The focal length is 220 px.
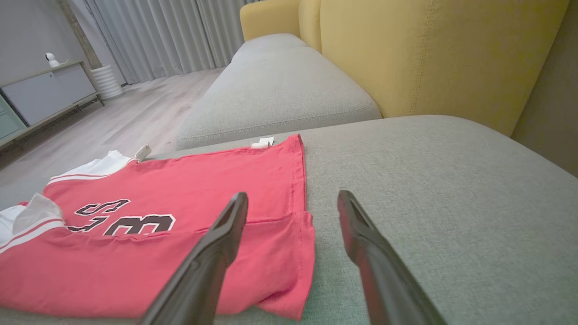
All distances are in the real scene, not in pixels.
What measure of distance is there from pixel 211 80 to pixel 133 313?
9.551 feet

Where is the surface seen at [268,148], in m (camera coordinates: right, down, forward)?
(-0.032, -0.049, 0.337)

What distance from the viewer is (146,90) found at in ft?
9.163

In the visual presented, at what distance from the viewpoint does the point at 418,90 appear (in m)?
0.477

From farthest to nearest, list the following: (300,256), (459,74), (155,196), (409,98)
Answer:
(409,98)
(459,74)
(155,196)
(300,256)

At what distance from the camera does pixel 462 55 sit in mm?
416

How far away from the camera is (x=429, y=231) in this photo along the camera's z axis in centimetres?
19.3

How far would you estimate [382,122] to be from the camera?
393mm

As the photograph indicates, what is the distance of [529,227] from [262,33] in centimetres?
275.8

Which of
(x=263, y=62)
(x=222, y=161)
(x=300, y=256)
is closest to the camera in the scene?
(x=300, y=256)

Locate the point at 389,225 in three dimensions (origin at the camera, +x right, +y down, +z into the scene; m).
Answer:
(0.092, 0.040, 0.203)

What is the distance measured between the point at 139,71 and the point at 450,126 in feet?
13.637

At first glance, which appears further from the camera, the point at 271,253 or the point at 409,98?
the point at 409,98

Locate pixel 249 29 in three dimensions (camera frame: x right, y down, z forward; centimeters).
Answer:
(-42.9, -161.9, 234.5)

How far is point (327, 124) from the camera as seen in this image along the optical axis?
0.553 m

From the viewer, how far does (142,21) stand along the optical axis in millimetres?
2908

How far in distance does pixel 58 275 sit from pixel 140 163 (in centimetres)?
19.3

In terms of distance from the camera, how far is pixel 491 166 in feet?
0.832

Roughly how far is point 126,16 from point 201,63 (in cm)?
107.4

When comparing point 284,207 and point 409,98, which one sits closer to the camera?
point 284,207

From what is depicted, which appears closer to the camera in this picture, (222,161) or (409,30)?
(222,161)

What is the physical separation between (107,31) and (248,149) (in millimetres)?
4093

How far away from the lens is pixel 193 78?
9.613ft
